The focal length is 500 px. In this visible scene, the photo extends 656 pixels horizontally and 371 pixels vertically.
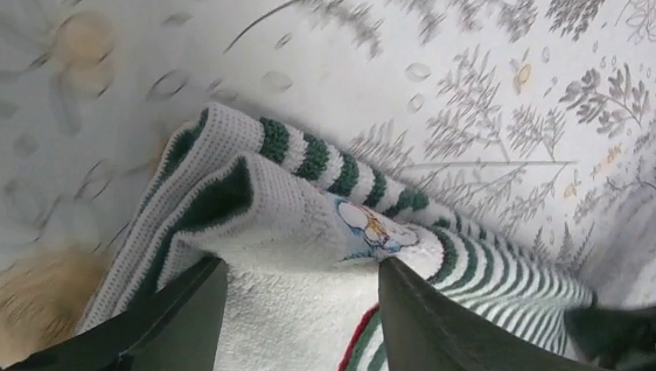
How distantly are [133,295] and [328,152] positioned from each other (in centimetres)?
7.0

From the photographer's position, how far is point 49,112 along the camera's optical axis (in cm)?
10.8

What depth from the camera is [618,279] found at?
430mm

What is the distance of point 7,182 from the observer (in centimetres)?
10.8

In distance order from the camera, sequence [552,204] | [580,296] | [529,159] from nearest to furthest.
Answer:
[529,159] → [552,204] → [580,296]

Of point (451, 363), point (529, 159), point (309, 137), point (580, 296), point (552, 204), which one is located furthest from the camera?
point (580, 296)

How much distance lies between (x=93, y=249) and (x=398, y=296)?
79 mm

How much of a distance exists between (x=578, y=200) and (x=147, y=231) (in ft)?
0.87

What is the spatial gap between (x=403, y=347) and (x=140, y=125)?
81 mm

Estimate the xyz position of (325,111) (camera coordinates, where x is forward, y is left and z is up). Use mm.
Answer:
(156, 1, 23)

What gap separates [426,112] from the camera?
185 mm

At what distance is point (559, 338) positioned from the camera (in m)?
0.37

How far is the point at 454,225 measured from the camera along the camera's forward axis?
0.22 m

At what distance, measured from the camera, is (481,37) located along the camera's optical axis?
185 mm

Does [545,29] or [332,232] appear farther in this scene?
[545,29]

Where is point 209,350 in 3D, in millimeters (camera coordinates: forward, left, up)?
(129, 31, -43)

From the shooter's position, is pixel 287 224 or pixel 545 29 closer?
pixel 287 224

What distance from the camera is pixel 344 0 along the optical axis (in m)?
0.14

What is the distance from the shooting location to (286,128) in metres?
0.14

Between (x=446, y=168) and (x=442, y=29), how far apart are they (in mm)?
59

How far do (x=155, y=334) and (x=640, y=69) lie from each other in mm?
289

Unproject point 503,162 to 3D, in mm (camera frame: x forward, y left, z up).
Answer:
(233, -80, 10)
